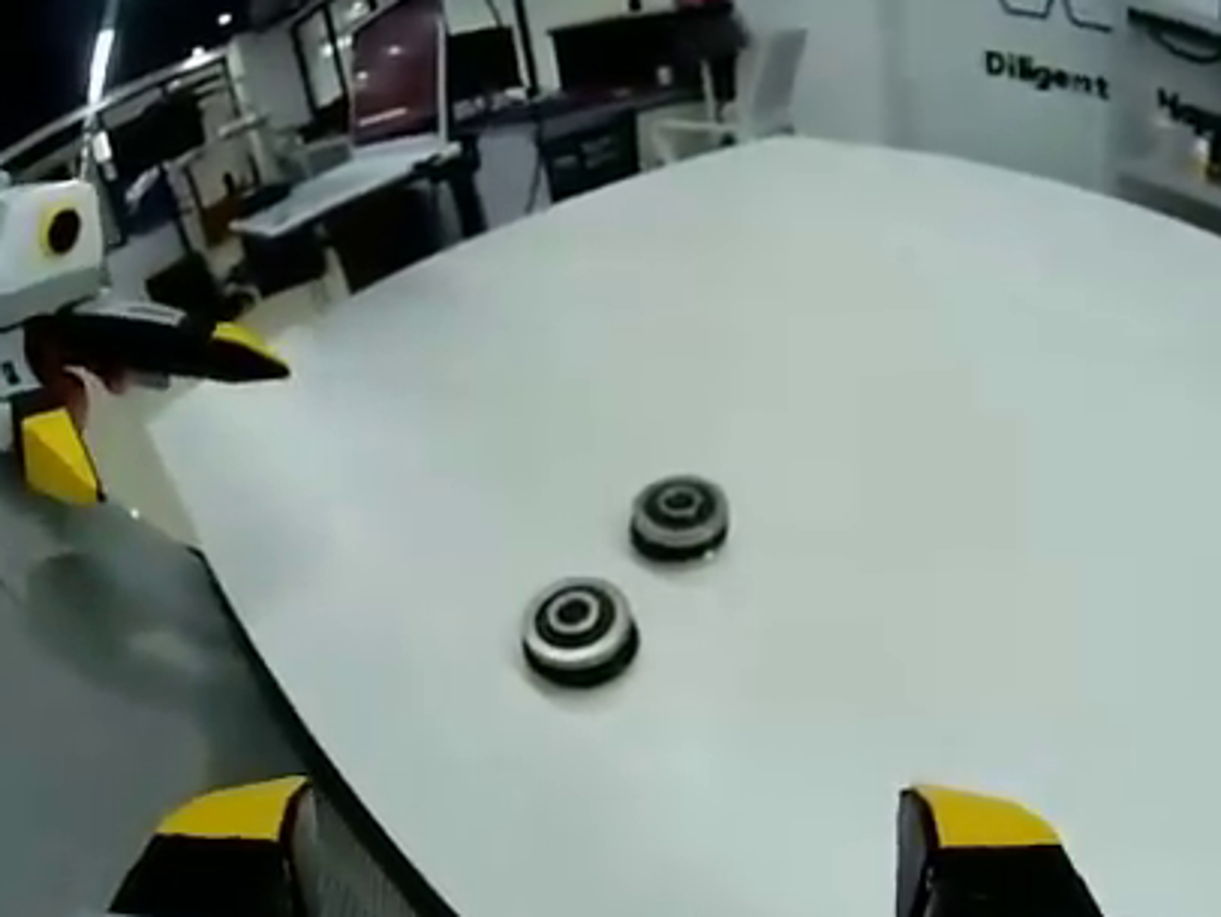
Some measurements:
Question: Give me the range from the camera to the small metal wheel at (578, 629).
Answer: roughly 9.0 inches

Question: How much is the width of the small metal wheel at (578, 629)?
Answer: roughly 1.6 inches

